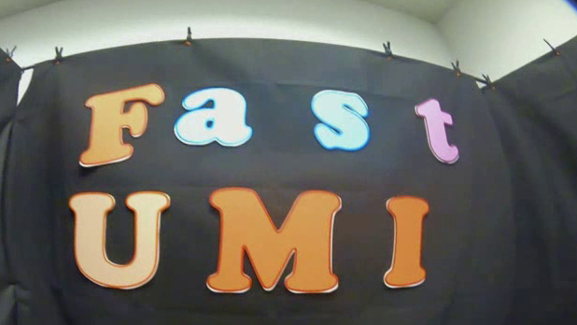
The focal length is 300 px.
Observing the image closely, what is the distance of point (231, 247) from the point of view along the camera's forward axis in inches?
30.35

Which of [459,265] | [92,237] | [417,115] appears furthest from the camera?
[417,115]

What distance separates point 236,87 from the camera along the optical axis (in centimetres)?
98.0

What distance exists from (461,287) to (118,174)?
3.930 ft

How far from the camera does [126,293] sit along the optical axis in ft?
2.200

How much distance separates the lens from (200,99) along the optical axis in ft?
3.070

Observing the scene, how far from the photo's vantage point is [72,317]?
23.66 inches

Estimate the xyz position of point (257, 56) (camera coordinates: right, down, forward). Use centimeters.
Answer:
(-9.2, -45.1, 105.1)

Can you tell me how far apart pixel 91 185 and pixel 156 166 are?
8.57 inches

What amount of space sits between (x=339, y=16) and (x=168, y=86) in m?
0.945

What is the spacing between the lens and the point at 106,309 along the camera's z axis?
638 millimetres

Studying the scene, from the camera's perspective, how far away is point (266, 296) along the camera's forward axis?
737 mm

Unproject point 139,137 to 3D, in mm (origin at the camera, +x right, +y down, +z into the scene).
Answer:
(-449, -105, 844)

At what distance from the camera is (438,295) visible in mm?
805

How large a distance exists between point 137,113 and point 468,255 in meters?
1.228

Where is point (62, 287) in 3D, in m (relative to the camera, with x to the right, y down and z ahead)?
(-0.672, 0.397, 0.628)

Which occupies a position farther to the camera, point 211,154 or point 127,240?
point 211,154

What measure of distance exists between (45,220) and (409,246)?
115.1 centimetres

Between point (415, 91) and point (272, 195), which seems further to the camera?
point (415, 91)

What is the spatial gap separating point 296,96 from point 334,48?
0.350m

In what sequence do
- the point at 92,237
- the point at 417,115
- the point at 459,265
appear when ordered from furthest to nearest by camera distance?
1. the point at 417,115
2. the point at 459,265
3. the point at 92,237

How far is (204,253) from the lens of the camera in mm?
757

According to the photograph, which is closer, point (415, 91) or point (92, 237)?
point (92, 237)
